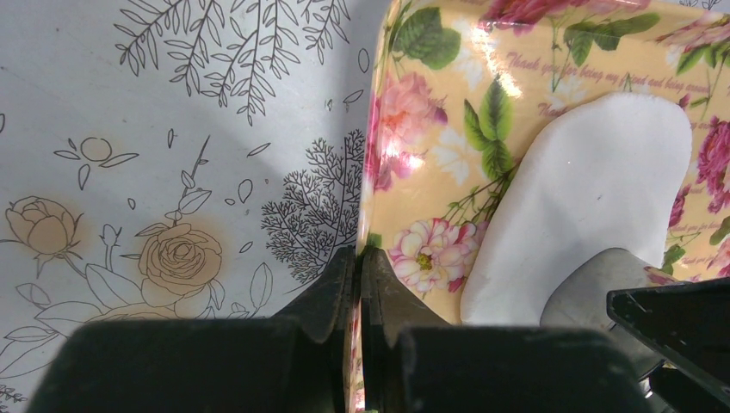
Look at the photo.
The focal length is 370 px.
Moving sideways at a steady speed, the tray @ (490,64) would exit the picture slowest by heading which way, left or right?
left
Because of the tray @ (490,64), which side of the frame is the safe lane, right or left?
left
